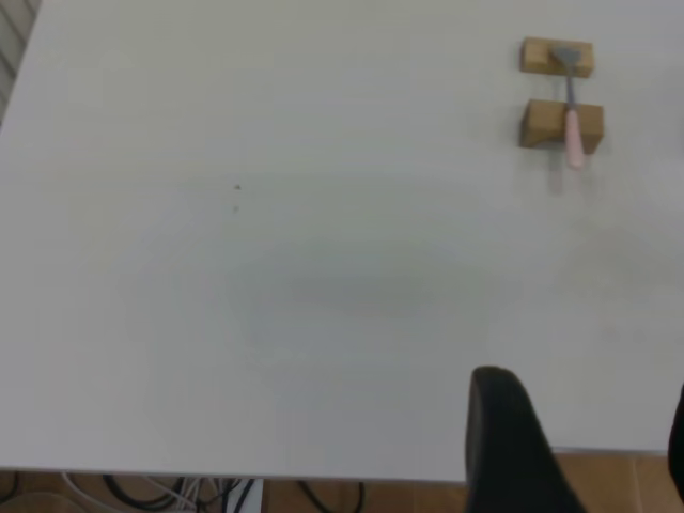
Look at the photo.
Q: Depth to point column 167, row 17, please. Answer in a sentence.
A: I'd estimate 65.0 cm.
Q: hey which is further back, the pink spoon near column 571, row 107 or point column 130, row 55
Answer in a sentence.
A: Point column 130, row 55 is further.
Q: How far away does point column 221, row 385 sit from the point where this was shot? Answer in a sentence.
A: It's roughly 48.7 cm from the lens.
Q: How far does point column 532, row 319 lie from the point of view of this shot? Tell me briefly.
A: Depth: 50.6 cm.
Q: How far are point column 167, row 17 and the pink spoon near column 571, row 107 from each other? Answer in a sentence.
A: I'd say 39.4 cm.
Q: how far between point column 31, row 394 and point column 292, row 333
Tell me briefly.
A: About 19.5 cm.
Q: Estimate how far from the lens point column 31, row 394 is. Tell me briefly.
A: Looks like 48.6 cm.
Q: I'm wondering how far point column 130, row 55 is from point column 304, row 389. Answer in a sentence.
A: My estimate is 37.0 cm.
